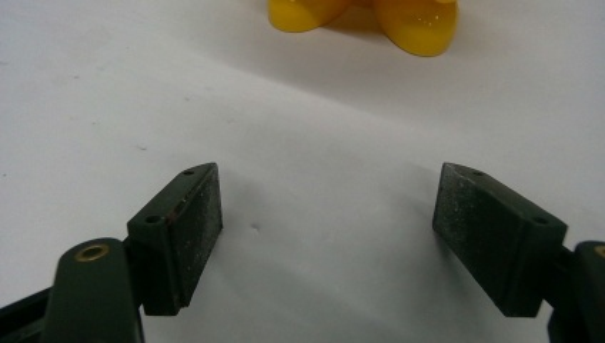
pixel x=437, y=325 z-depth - 9.0 cm.
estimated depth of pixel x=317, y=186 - 11.1 cm.
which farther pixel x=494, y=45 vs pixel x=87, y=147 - Pixel x=494, y=45.
